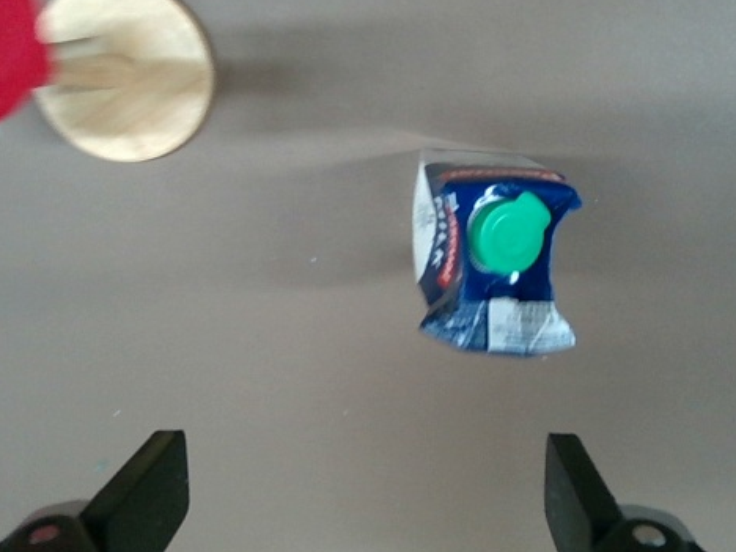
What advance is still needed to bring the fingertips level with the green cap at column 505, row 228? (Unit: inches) Roughly 3.7 in ahead of the tips.
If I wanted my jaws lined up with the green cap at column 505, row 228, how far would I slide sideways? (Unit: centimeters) 5.2 cm right.
